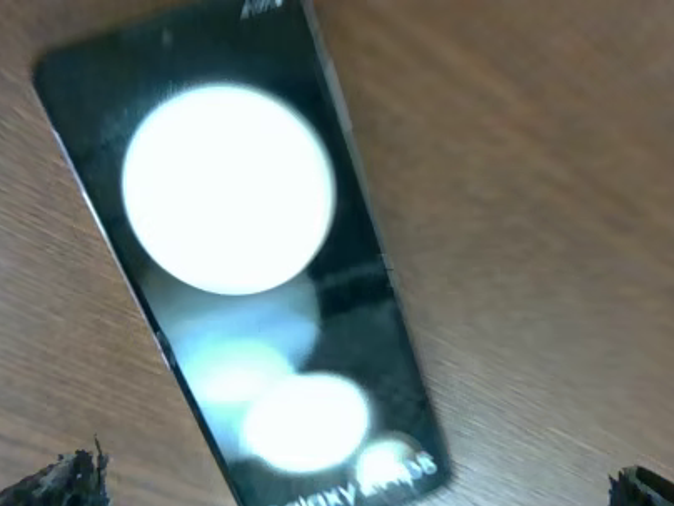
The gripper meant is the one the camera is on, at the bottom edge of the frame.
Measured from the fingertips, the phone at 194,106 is 108 mm away.
